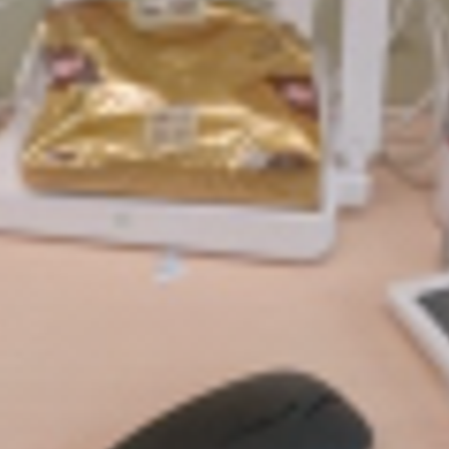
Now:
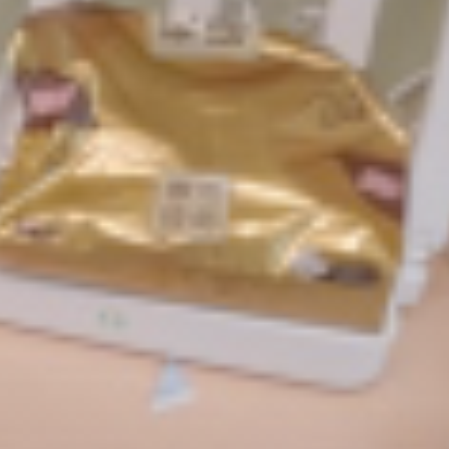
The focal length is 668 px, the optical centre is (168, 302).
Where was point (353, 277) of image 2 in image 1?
[289, 166]
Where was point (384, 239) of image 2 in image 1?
[307, 134]
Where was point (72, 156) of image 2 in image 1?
[85, 103]
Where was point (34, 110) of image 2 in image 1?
[56, 74]
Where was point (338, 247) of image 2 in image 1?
[275, 144]
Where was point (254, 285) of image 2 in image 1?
[220, 180]
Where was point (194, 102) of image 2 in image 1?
[166, 57]
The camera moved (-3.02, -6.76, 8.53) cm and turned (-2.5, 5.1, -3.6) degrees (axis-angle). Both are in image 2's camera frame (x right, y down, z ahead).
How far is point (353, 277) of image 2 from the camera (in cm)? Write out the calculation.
Same point in image 1: (289, 166)
Lens distortion: too large to triangulate
Estimated depth ≈ 22.9 cm
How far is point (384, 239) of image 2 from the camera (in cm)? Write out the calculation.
Same point in image 1: (307, 134)
Lens distortion: too large to triangulate
Estimated depth ≈ 22.2 cm
